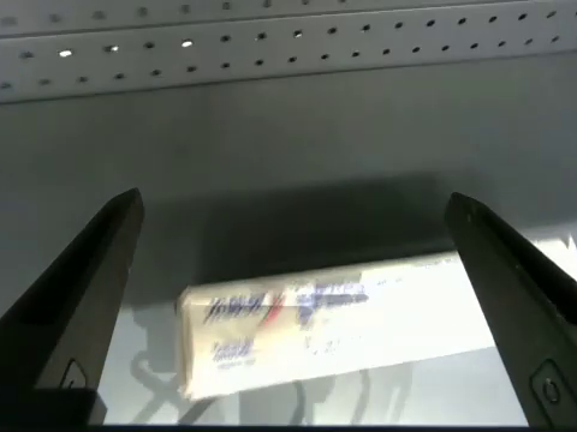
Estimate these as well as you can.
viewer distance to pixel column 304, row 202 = 262 mm.
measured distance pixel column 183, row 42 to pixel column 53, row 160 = 118 mm.
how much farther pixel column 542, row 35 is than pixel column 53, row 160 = 79 mm.
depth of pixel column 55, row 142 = 263 mm.
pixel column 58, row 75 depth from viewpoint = 263 mm.
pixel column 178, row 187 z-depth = 258 mm.
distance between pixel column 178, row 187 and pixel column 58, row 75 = 115 mm.
